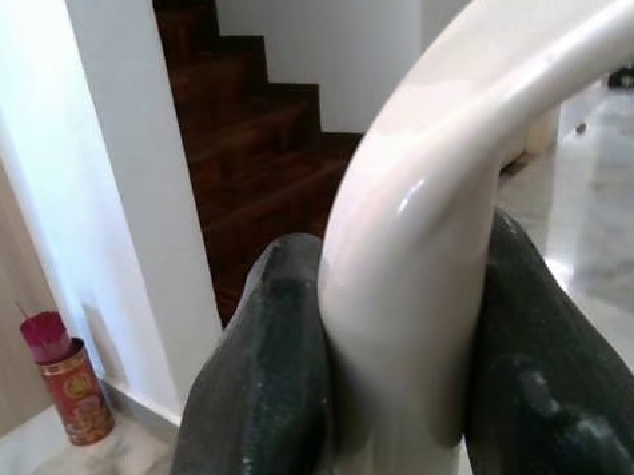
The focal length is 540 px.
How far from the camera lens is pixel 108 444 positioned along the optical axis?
3.774ft

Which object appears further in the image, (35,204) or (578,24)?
(35,204)

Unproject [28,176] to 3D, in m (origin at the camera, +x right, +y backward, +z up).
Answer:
(-0.555, -1.044, 0.117)

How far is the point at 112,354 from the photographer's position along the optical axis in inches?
45.03

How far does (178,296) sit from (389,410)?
95.1 centimetres

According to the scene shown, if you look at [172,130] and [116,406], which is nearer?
[172,130]

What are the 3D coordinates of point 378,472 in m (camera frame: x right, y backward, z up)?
(0.009, -0.077, -0.034)

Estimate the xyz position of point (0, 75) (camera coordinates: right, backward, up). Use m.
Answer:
(-0.543, -0.937, 0.278)

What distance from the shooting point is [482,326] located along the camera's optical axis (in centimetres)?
6.6

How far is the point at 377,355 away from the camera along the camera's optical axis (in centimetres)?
6.3

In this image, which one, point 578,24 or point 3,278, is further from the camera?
point 3,278

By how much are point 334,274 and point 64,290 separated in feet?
4.09

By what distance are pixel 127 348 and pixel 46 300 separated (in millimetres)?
294

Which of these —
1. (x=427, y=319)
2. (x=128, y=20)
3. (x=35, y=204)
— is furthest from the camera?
(x=35, y=204)

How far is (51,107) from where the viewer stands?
0.87 m

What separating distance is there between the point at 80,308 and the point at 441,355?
3.994ft

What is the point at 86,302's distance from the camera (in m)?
1.12

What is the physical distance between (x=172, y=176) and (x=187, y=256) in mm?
149

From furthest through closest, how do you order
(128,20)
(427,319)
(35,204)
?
(35,204) → (128,20) → (427,319)

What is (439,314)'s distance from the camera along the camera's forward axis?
61 mm

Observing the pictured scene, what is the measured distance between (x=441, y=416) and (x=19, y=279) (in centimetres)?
129.2

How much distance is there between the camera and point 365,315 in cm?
6.2

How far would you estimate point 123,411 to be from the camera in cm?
121.4
